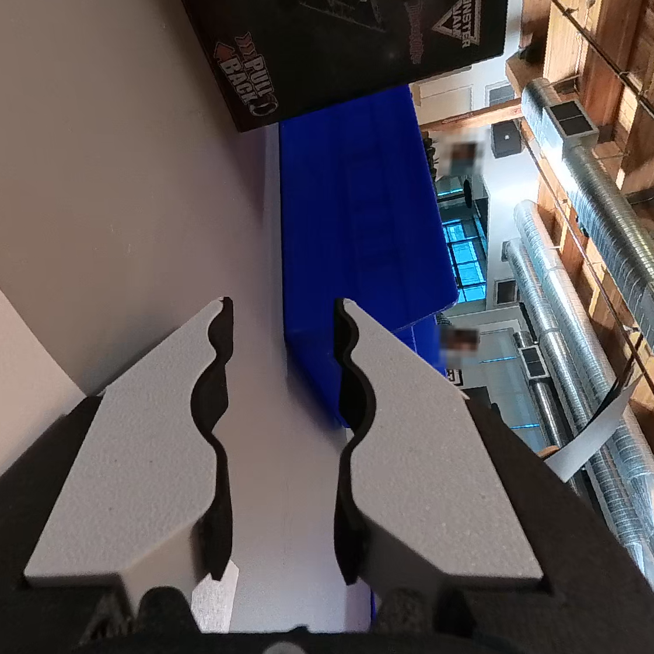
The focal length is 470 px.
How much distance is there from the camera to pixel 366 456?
0.263 ft

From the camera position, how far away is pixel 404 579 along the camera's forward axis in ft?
0.220

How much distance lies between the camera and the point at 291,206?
33.9 cm

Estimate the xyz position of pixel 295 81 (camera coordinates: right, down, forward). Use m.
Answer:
(-0.018, -0.124, 0.244)

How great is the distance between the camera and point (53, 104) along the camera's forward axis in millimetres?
109

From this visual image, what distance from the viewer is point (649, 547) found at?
465.8 centimetres

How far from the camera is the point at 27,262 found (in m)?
0.091

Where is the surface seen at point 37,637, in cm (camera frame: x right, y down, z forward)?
(-3.5, 3.7, 5.1)

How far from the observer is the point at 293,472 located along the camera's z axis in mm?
255

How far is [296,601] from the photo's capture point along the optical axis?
224mm

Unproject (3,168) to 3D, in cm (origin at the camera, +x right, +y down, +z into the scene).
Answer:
(-6.6, -3.2, 9.0)

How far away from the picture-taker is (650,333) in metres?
3.832
